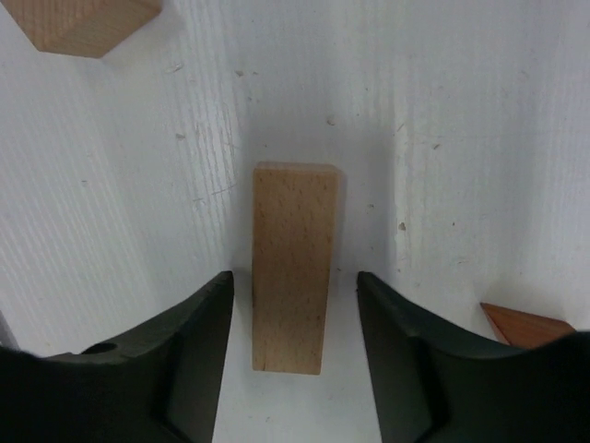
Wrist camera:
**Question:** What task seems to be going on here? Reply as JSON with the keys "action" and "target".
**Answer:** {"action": "grasping", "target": "rectangular wooden block"}

**Question:** Depth of the table at <460, 138> from the viewer? (Unit: centimeters)
**Answer:** Approximately 13.1 cm

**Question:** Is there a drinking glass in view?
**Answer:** No, there isn't.

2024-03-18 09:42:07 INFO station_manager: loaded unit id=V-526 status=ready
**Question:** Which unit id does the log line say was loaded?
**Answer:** The log line says the loaded unit id was V-526.

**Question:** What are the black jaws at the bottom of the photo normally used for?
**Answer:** Gripping and picking up objects

